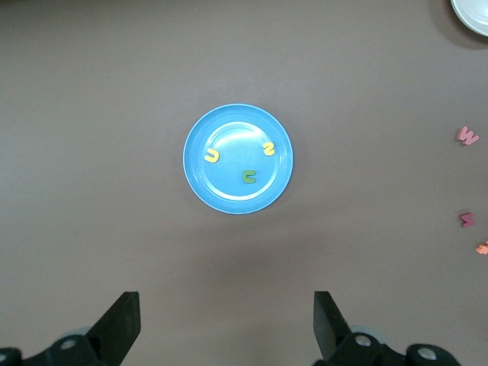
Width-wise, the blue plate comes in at twenty centimetres.
